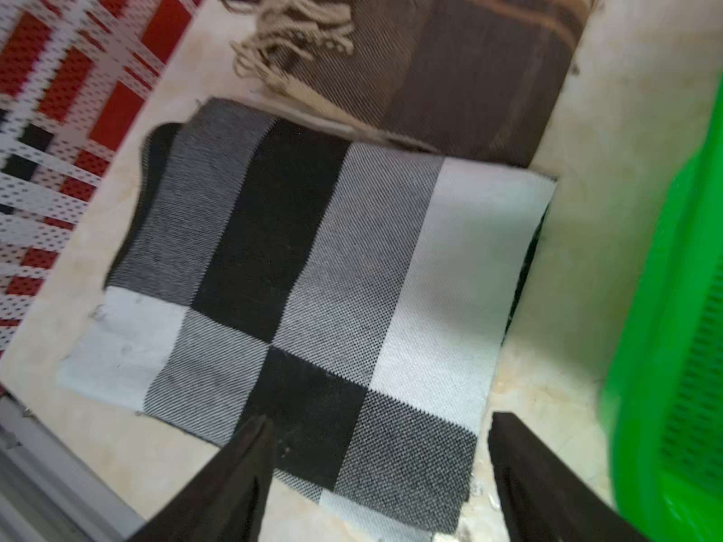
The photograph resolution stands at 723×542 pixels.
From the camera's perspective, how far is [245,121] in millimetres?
265

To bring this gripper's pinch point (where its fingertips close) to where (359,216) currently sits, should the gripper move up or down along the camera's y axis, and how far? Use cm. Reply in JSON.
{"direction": "up", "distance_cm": 8.8}

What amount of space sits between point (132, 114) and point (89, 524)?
39.1 centimetres

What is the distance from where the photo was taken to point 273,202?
24.5 cm

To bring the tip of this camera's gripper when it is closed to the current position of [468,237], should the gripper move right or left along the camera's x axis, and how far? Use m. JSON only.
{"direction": "right", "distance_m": 0.071}

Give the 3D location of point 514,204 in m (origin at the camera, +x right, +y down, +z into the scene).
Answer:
(0.111, -0.045, 0.212)

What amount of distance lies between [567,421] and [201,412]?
0.254 meters

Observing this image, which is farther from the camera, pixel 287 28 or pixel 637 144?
pixel 287 28

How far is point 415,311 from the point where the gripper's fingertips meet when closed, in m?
0.119

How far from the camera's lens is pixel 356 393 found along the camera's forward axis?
208mm

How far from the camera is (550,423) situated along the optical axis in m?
0.193

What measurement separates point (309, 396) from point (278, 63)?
252mm

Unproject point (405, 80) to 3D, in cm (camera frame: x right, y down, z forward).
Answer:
(3.5, -14.0, 23.6)

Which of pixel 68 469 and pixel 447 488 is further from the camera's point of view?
pixel 68 469

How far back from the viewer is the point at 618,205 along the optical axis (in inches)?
8.13

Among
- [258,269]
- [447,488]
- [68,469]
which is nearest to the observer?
[447,488]

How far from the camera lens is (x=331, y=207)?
0.767 feet

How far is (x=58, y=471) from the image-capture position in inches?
11.03

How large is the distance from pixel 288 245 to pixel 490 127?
171 mm

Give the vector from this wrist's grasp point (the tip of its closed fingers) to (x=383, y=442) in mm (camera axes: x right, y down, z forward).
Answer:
(10, 56, 105)

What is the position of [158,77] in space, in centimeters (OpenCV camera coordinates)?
(-25.0, -22.4, 38.6)

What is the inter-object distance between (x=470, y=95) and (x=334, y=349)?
200 millimetres

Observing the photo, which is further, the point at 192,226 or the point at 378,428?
the point at 192,226

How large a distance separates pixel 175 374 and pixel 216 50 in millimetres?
300

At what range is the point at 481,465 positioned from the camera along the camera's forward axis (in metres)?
0.198

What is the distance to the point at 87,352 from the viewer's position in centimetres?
25.5

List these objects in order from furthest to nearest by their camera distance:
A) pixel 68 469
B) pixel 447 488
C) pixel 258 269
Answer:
1. pixel 68 469
2. pixel 258 269
3. pixel 447 488
